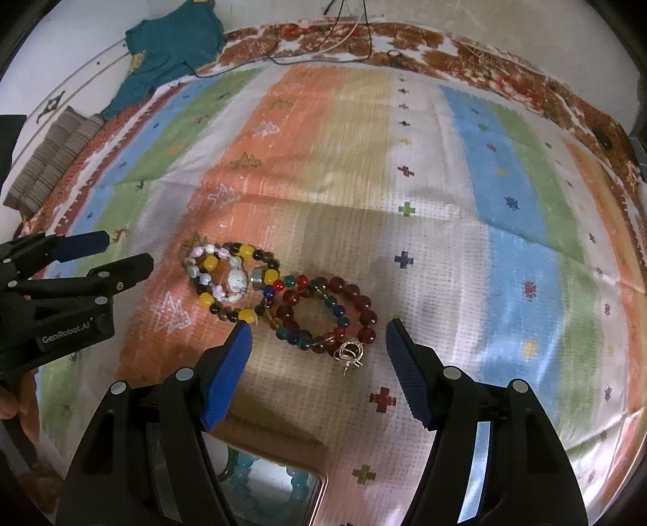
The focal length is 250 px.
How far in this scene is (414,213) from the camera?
22.0 centimetres

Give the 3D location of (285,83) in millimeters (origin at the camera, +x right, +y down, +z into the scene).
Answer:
(-69, -334, 367)

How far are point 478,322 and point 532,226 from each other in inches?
6.08

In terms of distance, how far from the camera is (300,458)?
0.097 meters

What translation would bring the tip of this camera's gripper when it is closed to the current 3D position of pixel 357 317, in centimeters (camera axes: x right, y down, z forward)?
(2.5, 0.4, 5.5)

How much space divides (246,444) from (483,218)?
0.905 ft

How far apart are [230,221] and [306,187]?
0.273 feet

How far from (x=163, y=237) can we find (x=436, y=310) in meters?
0.271

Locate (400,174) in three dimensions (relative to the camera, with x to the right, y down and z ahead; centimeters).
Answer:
(8.3, -9.6, 24.5)

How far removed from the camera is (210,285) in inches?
7.78

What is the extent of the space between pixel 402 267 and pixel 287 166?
16.5cm

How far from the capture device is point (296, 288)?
0.650 feet

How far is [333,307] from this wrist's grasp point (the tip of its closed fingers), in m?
0.057

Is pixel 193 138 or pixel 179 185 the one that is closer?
pixel 179 185

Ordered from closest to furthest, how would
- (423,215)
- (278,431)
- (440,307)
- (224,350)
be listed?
(224,350)
(278,431)
(440,307)
(423,215)

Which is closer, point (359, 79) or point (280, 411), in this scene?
point (280, 411)

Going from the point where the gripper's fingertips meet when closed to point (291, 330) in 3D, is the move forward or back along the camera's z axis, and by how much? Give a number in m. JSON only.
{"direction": "forward", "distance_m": 0.044}

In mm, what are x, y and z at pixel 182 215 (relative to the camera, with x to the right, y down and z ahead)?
(-153, -53, 237)

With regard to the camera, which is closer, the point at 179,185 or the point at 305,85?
the point at 179,185

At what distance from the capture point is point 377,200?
9.09 inches

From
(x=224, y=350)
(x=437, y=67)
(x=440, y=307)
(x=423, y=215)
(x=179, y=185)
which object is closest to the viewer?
(x=224, y=350)

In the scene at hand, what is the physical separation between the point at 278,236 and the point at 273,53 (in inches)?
23.43

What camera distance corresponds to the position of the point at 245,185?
0.821 ft

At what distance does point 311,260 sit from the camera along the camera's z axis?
20.9cm

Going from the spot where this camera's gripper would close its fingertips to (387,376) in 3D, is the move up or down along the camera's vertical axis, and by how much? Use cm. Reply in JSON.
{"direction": "down", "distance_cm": 4.4}

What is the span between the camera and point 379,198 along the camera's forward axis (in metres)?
0.232

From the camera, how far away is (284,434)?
0.488ft
